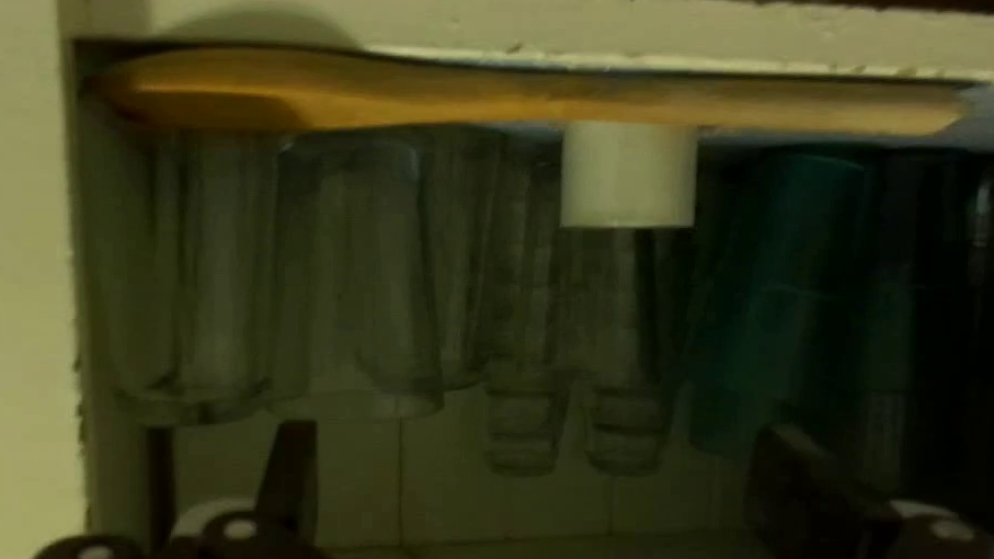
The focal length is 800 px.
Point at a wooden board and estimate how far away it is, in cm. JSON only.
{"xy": [373, 94], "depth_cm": 25.3}
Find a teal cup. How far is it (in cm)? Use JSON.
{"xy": [800, 287], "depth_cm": 46.5}
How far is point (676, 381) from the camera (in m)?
0.57
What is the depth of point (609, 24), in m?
0.26
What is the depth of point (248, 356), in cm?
36.1
